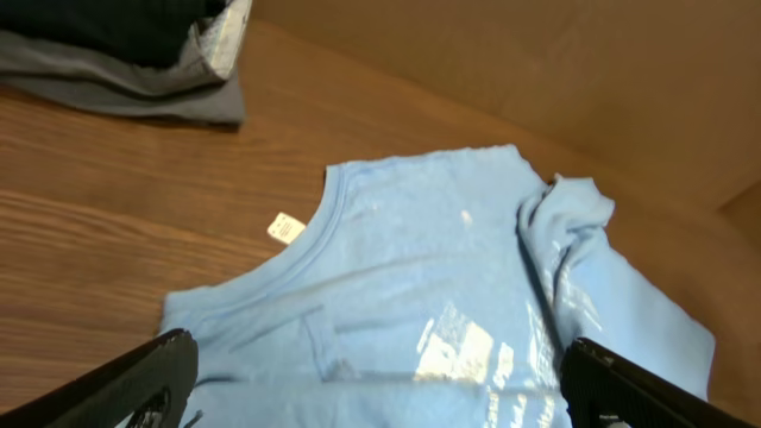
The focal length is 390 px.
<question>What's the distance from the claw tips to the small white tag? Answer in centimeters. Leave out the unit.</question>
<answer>22.6</answer>
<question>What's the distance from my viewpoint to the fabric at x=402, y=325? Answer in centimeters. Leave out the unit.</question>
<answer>29.5</answer>
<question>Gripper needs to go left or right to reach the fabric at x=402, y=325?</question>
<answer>right</answer>
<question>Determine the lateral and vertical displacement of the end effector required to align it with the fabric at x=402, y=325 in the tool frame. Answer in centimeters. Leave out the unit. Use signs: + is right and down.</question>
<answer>(1.6, 13.3)</answer>
